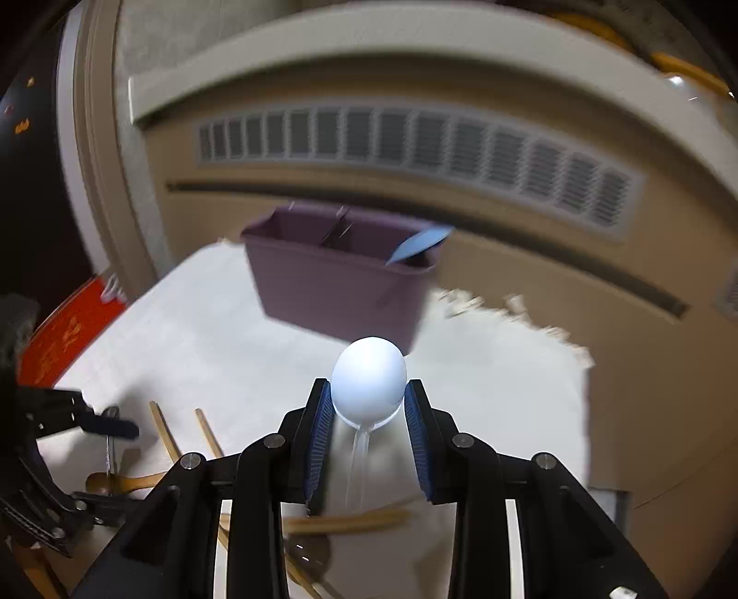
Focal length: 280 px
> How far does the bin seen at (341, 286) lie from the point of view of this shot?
The z-distance from the camera to the bin seen at (341, 286) is 244mm.
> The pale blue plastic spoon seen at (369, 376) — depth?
Along the camera's viewing axis, the pale blue plastic spoon seen at (369, 376) is 109mm out.
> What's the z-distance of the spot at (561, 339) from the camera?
By my estimate, the spot at (561, 339) is 288mm from the camera.
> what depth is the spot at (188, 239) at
From where the picture was taken, the spot at (188, 239) is about 493mm away.
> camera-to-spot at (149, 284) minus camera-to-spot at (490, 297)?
Along the viewing axis, the spot at (149, 284) lies beyond the spot at (490, 297) by 205mm.
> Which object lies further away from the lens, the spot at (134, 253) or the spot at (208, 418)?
Between the spot at (134, 253) and the spot at (208, 418), the one lying at greater depth is the spot at (134, 253).
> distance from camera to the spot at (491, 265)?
The distance between the lens and the spot at (491, 265) is 290mm.
